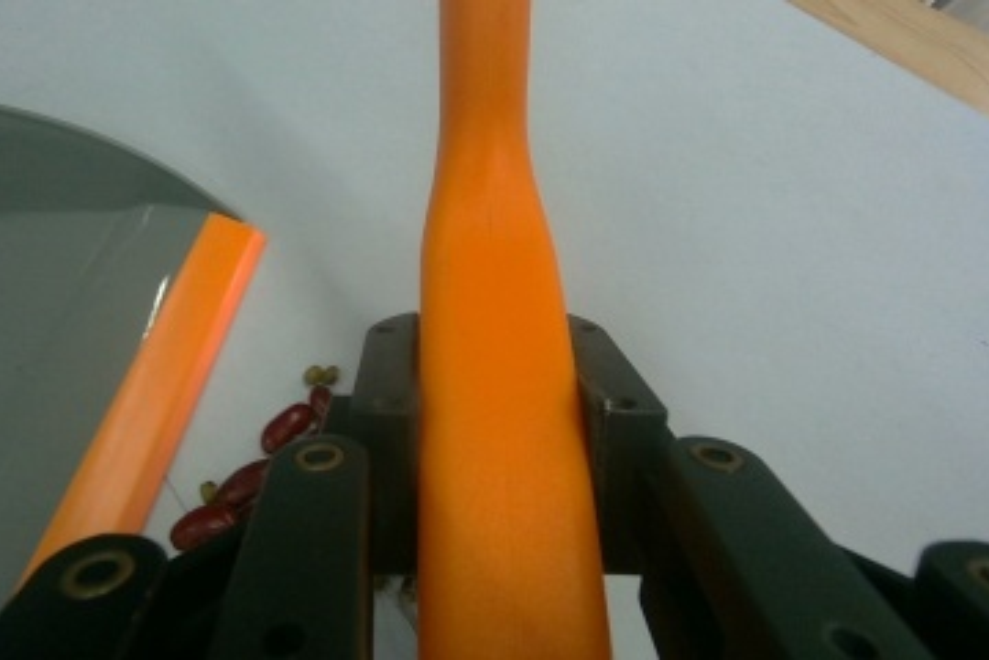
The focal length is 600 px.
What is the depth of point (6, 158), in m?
0.169
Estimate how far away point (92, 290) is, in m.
0.163
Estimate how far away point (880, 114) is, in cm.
22.2
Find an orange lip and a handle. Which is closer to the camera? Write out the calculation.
Orange lip: pixel (155, 383), depth ≈ 14.4 cm
Handle: pixel (498, 413), depth ≈ 8.2 cm
Compare the depths: 8.2 < 14.4
Answer: handle
